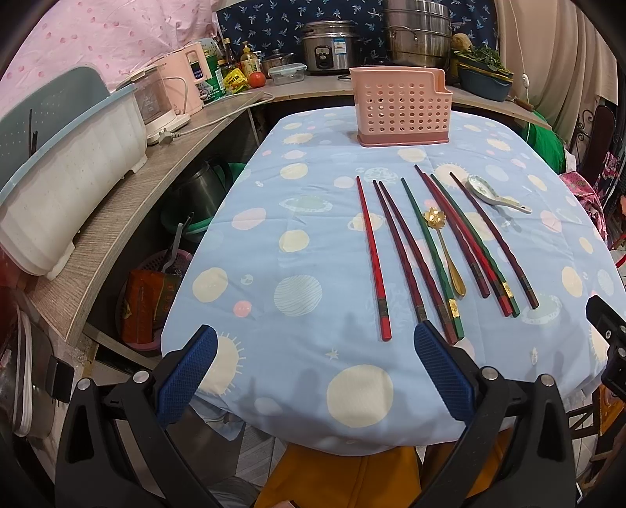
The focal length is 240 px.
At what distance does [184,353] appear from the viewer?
0.079 m

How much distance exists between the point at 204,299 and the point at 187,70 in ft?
2.433

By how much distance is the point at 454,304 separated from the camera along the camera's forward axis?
0.192m

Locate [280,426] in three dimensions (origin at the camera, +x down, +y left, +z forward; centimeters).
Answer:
(14.5, 2.8, 16.2)

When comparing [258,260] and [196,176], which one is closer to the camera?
[258,260]

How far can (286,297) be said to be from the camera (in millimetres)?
232

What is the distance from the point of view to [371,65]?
0.955 meters

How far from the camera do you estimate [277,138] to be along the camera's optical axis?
493 millimetres

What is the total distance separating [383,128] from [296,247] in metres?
0.291

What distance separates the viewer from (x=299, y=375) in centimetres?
18.1

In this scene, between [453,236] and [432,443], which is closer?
[432,443]

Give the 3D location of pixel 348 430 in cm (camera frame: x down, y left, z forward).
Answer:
(13.8, -2.7, 14.9)

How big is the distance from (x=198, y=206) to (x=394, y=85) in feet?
1.861

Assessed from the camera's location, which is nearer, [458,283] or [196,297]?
[458,283]

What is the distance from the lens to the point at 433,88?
30.7 centimetres

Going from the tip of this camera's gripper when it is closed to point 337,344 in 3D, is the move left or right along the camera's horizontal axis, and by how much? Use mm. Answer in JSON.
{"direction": "right", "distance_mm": 20}

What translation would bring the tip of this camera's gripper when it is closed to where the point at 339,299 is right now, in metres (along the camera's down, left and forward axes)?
(0.008, -0.024, 0.092)

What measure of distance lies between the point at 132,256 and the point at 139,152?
0.331 m

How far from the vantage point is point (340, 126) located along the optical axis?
1.598 ft

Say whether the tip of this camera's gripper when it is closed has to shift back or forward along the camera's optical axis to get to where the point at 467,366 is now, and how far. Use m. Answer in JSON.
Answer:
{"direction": "back", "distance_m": 0.064}

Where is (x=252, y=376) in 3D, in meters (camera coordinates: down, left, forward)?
(0.106, 0.053, 0.184)

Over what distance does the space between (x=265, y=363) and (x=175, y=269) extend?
1.656ft

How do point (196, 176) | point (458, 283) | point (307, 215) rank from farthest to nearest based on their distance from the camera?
point (196, 176) > point (307, 215) > point (458, 283)

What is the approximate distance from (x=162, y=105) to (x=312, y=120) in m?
0.491

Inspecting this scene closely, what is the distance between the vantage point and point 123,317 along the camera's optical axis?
1.239ft

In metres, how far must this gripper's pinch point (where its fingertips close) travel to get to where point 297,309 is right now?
0.094

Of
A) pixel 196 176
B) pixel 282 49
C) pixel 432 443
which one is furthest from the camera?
pixel 282 49
